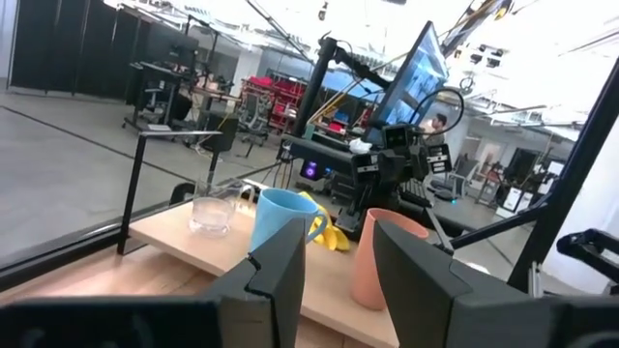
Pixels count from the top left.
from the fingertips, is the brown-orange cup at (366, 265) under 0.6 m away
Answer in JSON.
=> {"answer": true}
